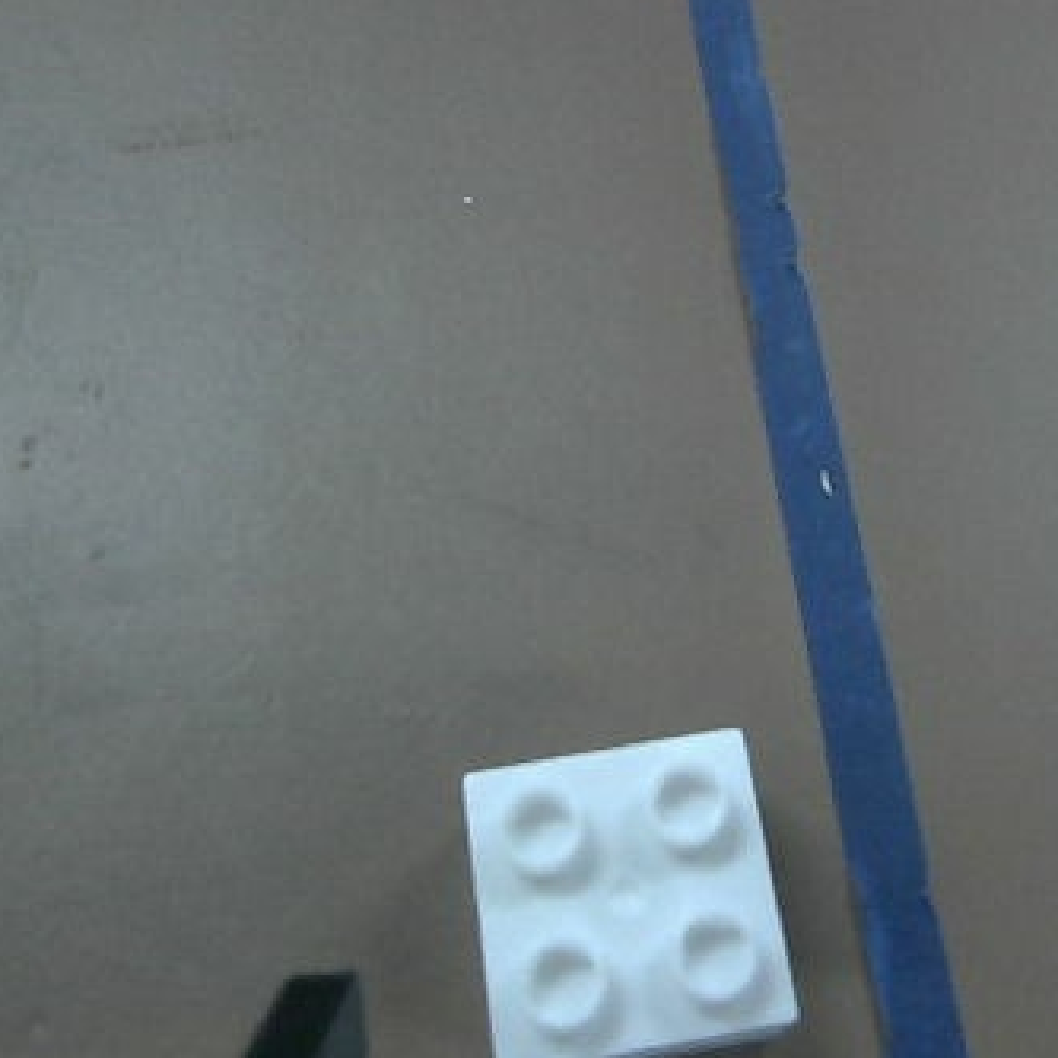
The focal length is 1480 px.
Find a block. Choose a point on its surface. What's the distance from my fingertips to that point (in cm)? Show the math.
Where the fingertips would meet: at (804, 1005), depth ≈ 16.0 cm
Block: at (630, 919), depth ≈ 15.6 cm
Forward = object depth - fingertip depth = 15.6 - 16.0 = -0.4 cm
Right of the fingertips ≈ -1.9 cm
Down from the fingertips ≈ -1.0 cm
Straight-line distance = sqrt(forward^2 + right^2 + down^2) = sqrt((-0.4)^2 + (-1.9)^2 + (-1.0)^2) = 2.2 cm
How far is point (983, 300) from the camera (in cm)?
21.5
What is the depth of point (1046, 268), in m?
0.218
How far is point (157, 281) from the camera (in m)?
0.209
